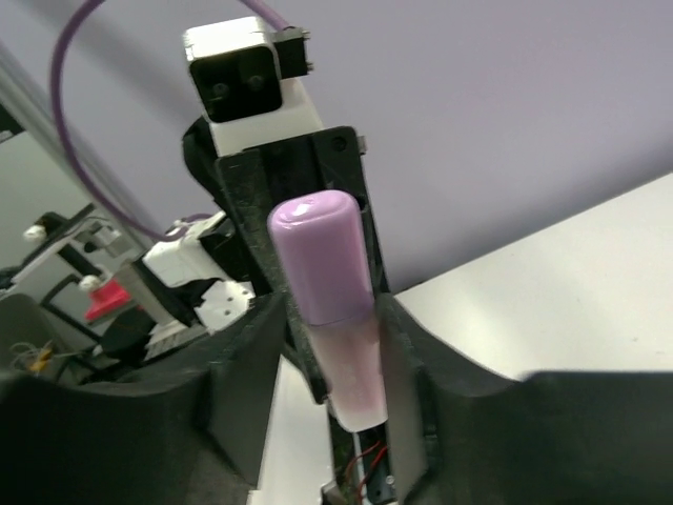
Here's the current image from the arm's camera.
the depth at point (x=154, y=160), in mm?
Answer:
626
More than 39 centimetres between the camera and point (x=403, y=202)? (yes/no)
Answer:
yes
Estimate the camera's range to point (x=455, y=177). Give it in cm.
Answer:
69.8
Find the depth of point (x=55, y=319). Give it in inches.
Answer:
87.6
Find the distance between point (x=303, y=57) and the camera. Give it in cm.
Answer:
21.0
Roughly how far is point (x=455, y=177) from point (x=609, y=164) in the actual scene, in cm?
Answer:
27.6
